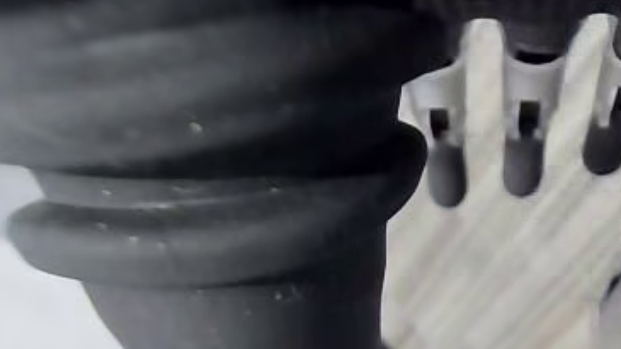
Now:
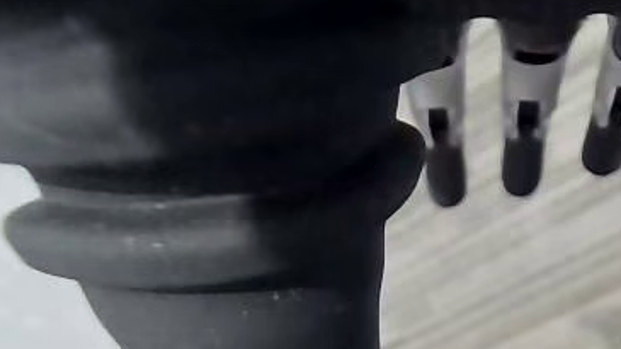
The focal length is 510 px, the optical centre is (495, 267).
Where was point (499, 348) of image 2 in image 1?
out of view
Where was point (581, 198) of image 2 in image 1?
[560, 207]
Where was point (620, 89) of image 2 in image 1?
on the gripper
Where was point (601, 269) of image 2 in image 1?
[599, 265]
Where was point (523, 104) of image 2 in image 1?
on the gripper
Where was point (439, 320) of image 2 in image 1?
out of view
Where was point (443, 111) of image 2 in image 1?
on the gripper
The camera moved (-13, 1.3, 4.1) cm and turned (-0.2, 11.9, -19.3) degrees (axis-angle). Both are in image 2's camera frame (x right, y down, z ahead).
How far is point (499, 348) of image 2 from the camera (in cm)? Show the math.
Match in image 1: out of view, so can't triangulate
Depth by eye ≈ 62.5 cm
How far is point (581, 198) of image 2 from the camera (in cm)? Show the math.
Match in image 1: (560, 207)
Lens distortion: small
Without the rotation = (560, 207) rotated by (0.2, -11.9, 19.3) degrees = (472, 213)
Parallax in x = 472 − 581 = -109 px
Pixels from centre = 472 − 495 = -23 px
Depth = (focal length × move right − pixels from centre × move ahead) / parallax = (510 × (-13) − (-23) × 4.1) / (-109) = (-6630 − (-94.3)) / (-109) = -6535.7 / (-109) = 60.0 cm
